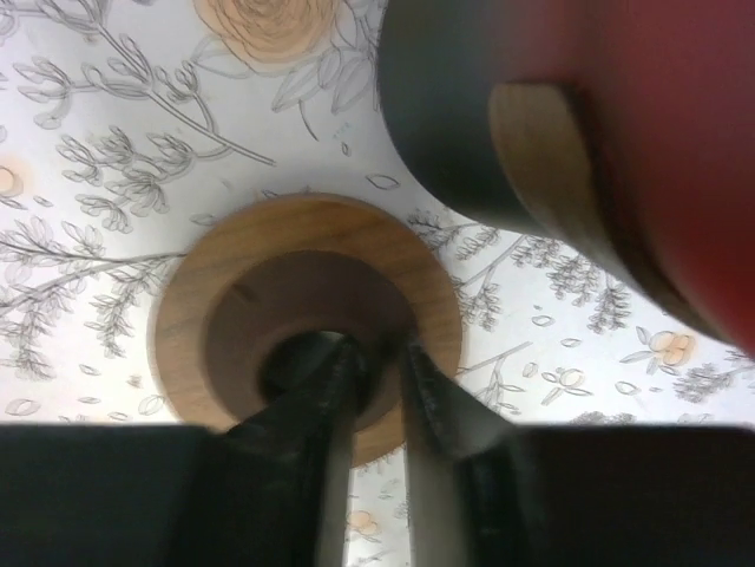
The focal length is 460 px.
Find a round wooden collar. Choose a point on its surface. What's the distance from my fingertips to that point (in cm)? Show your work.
Where the fingertips would meet: pixel (376, 349), depth ≈ 14.9 cm
Round wooden collar: pixel (297, 265), depth ≈ 14.0 cm
Forward = object depth - fingertip depth = 14.0 - 14.9 = -0.9 cm
Right of the fingertips ≈ -2.4 cm
Down from the fingertips ≈ -2.6 cm
Distance = √(forward² + right² + down²) = √((-0.9)² + (-2.4)² + (-2.6)²) = 3.7 cm
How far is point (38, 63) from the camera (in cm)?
12.6
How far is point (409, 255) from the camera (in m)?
0.148
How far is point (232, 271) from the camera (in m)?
0.142
